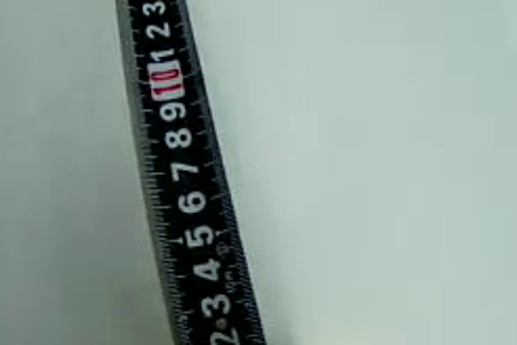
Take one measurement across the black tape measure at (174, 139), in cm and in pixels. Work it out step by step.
Actual span ≈ 2.1 cm
Opposite edges: (140, 148), (214, 130)
Span in the image = √((214 - 140)² + (148 - 130)²) = 76 px
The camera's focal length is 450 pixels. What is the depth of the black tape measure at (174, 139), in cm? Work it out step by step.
Distance = focal length × actual span / span in the image = 450 × 2.1 / 76 = 12.4 cm
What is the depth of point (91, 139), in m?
0.149
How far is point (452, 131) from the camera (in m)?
0.146
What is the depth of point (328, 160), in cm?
14.4
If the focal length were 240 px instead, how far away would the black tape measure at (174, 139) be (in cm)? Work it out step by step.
Distance = focal length × actual span / span in the image = 240 × 2.1 / 76 = 6.6 cm
